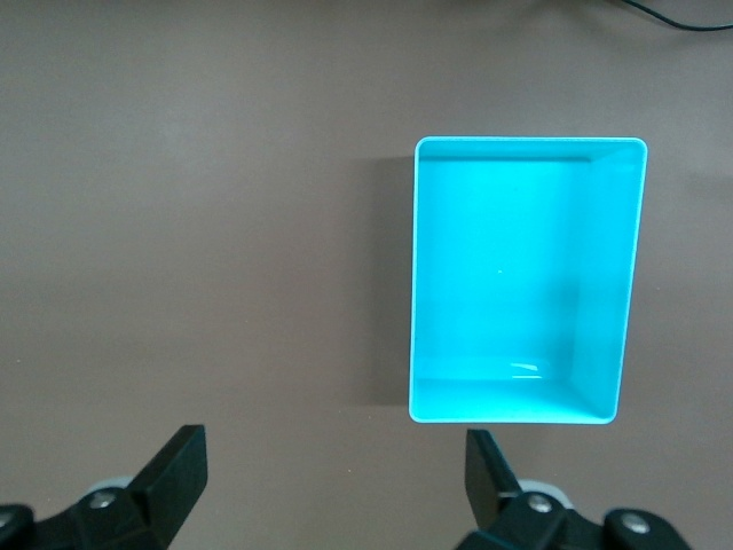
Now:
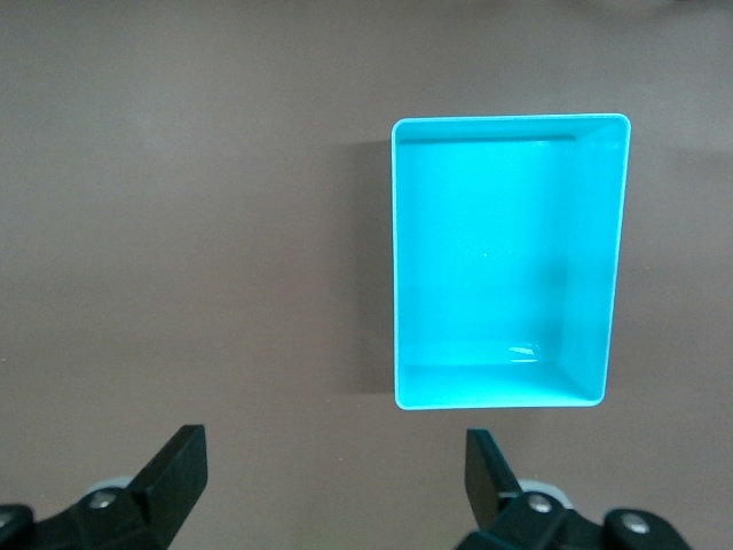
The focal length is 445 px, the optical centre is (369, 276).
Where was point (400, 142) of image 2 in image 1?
[421, 159]
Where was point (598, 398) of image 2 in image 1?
[610, 416]
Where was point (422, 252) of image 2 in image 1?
[437, 267]
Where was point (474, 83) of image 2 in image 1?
[494, 104]
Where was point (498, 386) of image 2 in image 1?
[511, 402]
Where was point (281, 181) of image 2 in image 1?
[301, 193]
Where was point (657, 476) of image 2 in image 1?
[666, 497]
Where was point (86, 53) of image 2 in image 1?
[118, 65]
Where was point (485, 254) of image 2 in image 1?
[499, 271]
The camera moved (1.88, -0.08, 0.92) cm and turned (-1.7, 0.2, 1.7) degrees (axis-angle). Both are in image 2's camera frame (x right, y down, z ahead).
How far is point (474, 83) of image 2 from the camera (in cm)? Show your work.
Same point in image 1: (494, 104)
Lens distortion: small
With the camera's turn undone = (494, 104) rotated by (1.7, -0.2, -1.7) degrees = (488, 85)
Shift in x = 488 − 474 = 14 px
Pixels from centre = 488 − 369 = 119 px
Depth = (focal length × move right − pixels from centre × move ahead) ÷ shift = (445 × 1.88 − 119 × 0.92) ÷ 14 = (836.6 − 109.48) ÷ 14 = 727.12 ÷ 14 = 51.9 cm
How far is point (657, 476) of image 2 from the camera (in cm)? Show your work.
Same point in image 1: (666, 497)
Lens distortion: small
With the camera's turn undone = (666, 497) rotated by (1.7, -0.2, -1.7) degrees = (666, 472)
Shift in x = 666 − 657 = 9 px, too small to triangulate
Estimated depth ≈ 62.2 cm
